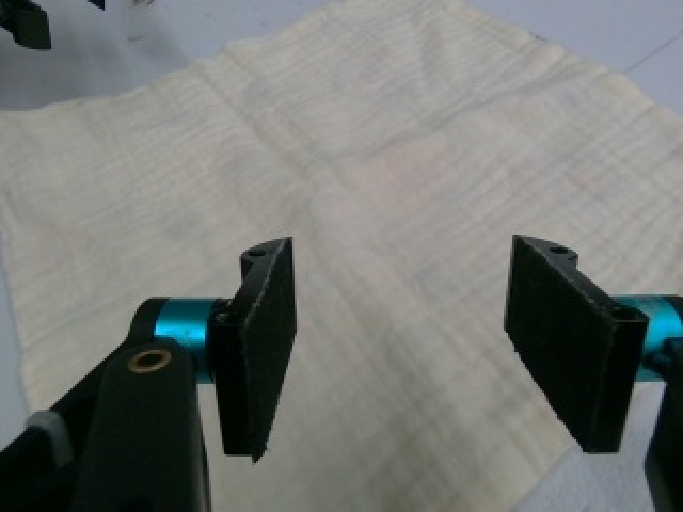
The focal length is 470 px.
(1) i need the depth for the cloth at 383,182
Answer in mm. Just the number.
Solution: 213
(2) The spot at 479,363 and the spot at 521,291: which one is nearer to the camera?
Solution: spot at 521,291
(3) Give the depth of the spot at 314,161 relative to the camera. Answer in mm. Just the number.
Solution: 227
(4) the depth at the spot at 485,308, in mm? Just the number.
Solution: 171
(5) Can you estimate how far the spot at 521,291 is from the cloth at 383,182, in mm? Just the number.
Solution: 120
